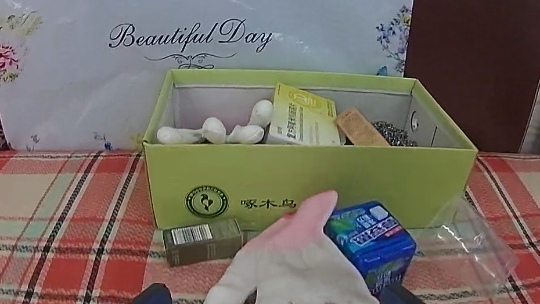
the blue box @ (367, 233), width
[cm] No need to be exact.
It measures about 7 centimetres.
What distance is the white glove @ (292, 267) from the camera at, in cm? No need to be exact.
The depth is 29 centimetres.
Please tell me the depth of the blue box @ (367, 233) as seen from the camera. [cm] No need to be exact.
Somewhere near 30 centimetres.
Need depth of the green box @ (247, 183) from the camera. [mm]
It's roughly 343 millimetres from the lens.
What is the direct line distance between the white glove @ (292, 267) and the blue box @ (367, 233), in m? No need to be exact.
Close to 0.06 metres.
